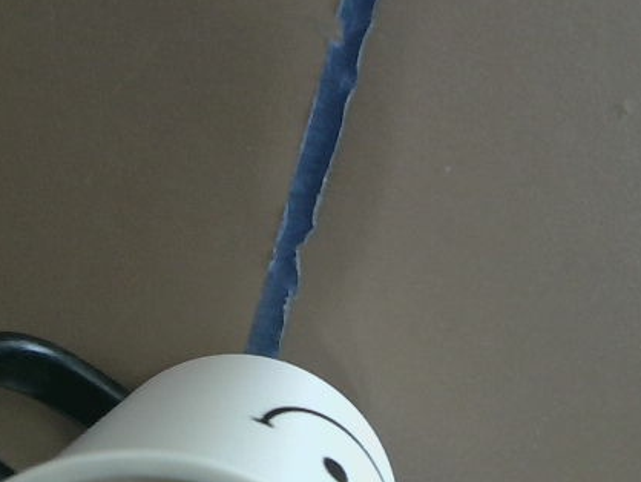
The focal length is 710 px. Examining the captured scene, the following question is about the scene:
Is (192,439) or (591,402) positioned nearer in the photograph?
(192,439)

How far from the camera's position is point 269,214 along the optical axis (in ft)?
0.648

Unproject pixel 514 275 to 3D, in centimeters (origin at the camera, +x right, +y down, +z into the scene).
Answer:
(5.6, 1.0, 20.6)

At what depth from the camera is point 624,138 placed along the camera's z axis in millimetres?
200

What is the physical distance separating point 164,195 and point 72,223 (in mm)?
26

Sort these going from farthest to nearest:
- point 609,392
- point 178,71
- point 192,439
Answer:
point 609,392 → point 178,71 → point 192,439

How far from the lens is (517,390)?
213 millimetres

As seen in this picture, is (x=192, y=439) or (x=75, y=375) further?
(x=75, y=375)

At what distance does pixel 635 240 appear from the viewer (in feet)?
0.678

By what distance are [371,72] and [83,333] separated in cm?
10.8

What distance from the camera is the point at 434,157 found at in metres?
0.198

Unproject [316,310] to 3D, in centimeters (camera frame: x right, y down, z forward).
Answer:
(-0.1, 2.0, 20.4)

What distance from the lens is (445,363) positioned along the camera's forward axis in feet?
0.688

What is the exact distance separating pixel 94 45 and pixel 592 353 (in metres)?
0.165

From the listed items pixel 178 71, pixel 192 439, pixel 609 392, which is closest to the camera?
pixel 192 439

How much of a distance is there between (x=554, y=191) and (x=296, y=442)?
10.3 cm

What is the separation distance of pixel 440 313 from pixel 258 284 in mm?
54

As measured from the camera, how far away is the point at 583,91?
19.7 centimetres

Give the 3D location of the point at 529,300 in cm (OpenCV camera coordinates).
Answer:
(6.1, 1.7, 20.8)

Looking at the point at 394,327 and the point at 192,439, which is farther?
the point at 394,327

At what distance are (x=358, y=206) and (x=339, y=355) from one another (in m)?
0.044

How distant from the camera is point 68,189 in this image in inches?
7.56

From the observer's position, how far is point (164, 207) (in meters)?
0.195
